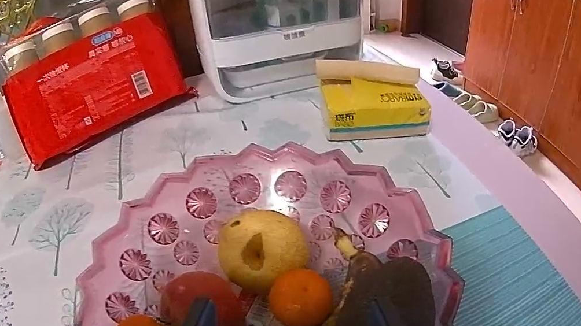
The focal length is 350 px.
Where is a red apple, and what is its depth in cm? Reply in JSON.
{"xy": [191, 285], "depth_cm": 22.9}
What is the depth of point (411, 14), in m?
2.72
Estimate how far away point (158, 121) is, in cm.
52.0
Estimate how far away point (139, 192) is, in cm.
40.4
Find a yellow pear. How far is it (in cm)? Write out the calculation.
Pixel: (262, 246)
Edges: (237, 215), (279, 275)
Size in the image = sqrt((279 - 237)**2 + (275 - 215)**2) = 73 px
Real size ~ 5.6 cm
Distance = focal length * real size / size in the image = 350 * 5.6 / 73 = 26.8 cm
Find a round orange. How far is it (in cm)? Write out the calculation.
Pixel: (301, 303)
Edges: (276, 279), (326, 318)
Size in the image = sqrt((326 - 276)**2 + (318 - 279)**2) = 63 px
Real size ~ 4.5 cm
Distance = focal length * real size / size in the image = 350 * 4.5 / 63 = 25.0 cm
